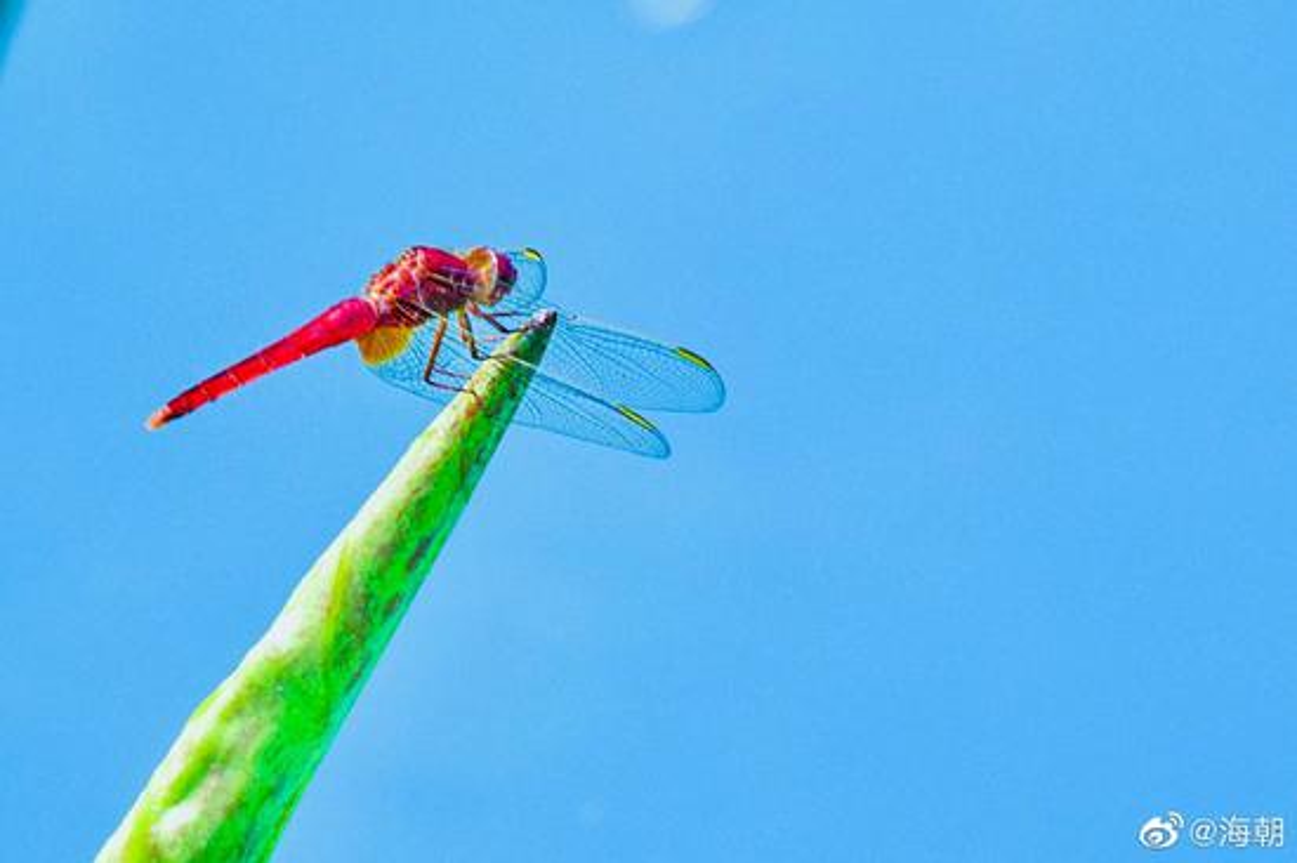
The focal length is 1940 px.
Tell me the distance from the camera to the dragonfly at <458, 336>. Round it. Write numbers in words. Answer: nineteen centimetres
What distance separates the spot at <321, 689> from the camera? Round it. Write numbers in words. Answer: eleven centimetres
Depth to the spot at <675, 385>, please. Round it. Write numbers in words. Answer: twenty centimetres
Estimate depth: the spot at <336, 618>. Round it. Write numbers in words. Answer: eleven centimetres
How far from the dragonfly at <458, 336> is the spot at <336, 618>? Round it. Write numbers in words. Answer: eight centimetres
Can you tell how far the spot at <321, 701> is from the camera? Round it. Write numbers in words. Answer: eleven centimetres
Please compute the straight-line distance between the spot at <321, 701> and the spot at <675, 385>. Round it. Write numbers in words. Answer: nine centimetres
